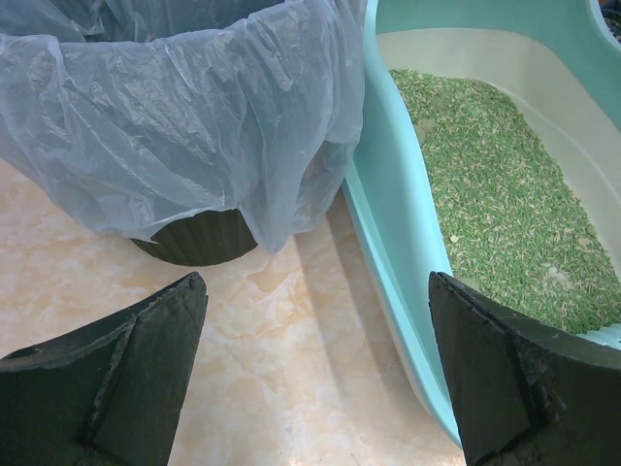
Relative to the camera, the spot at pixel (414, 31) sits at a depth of 18.1 inches.
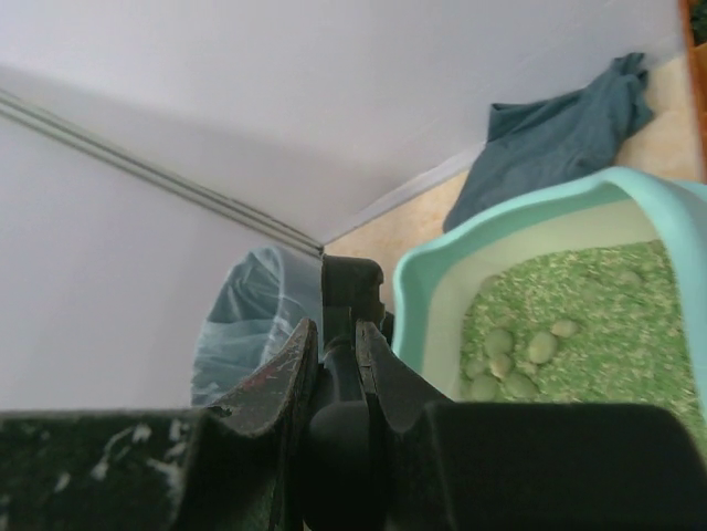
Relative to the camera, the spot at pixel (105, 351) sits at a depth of 29.1 inches.
